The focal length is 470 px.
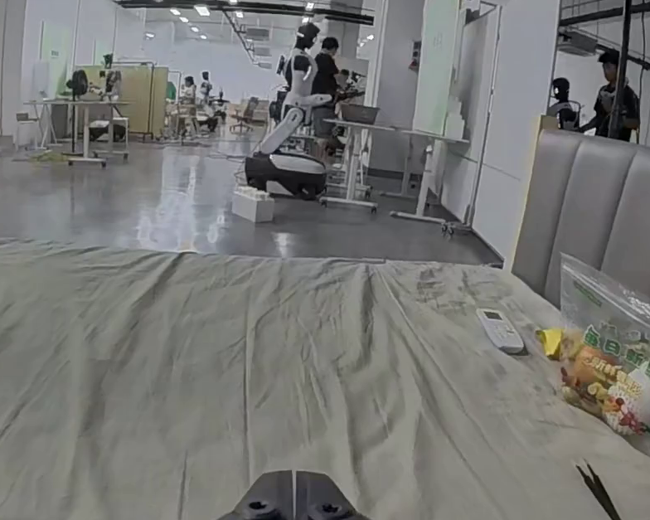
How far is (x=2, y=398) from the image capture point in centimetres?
42.8

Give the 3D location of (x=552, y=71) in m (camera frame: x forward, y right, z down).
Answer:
(2.277, 1.257, -1.034)

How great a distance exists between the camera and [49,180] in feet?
13.338

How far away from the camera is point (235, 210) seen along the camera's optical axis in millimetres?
3359

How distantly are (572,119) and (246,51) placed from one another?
4621 mm

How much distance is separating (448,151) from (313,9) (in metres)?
3.738

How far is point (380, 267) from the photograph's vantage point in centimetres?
103.8

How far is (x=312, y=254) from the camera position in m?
2.706

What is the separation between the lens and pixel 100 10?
242.97 inches

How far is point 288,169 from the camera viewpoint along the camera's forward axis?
3.942 meters

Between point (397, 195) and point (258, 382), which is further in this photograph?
point (397, 195)

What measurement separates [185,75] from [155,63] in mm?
505

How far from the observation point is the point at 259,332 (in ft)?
2.216

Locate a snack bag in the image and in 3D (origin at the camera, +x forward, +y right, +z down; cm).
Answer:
[628, 370], at (47.8, 36.4, 12.7)

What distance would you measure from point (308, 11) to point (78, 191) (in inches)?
176.94

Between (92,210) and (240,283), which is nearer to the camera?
(240,283)

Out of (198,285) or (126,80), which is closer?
(198,285)

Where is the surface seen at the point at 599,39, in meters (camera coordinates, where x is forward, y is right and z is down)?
(7.418, 5.278, -4.212)
